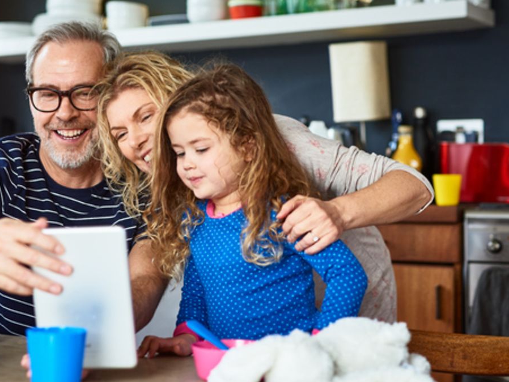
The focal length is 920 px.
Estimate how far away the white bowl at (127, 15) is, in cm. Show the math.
Edge pixels: (105, 15), (149, 15)
True size parallel to the image plane ≈ 20.4 cm
Apparent size = 149 - 105 = 44 px
Depth = focal length · true size / apparent size = 920 · 20.4 / 44 = 426.5 cm
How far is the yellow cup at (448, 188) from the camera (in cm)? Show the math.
Edge pixels: (447, 173), (447, 206)
True size parallel to the image plane ≈ 12.0 cm
Apparent size = 206 - 173 = 33 px
Depth = focal length · true size / apparent size = 920 · 12.0 / 33 = 334.5 cm
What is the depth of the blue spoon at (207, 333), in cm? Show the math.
Edge pixels: (188, 320), (225, 350)
True size parallel to the image plane ≈ 6.3 cm
Apparent size = √((225 - 188)² + (350 - 320)²) = 48 px
Depth = focal length · true size / apparent size = 920 · 6.3 / 48 = 120.8 cm
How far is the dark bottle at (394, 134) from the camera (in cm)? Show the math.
Edge pixels: (398, 109), (390, 157)
True size parallel to the image plane ≈ 20.1 cm
Apparent size = √((398 - 390)² + (157 - 109)²) = 49 px
Depth = focal length · true size / apparent size = 920 · 20.1 / 49 = 377.4 cm
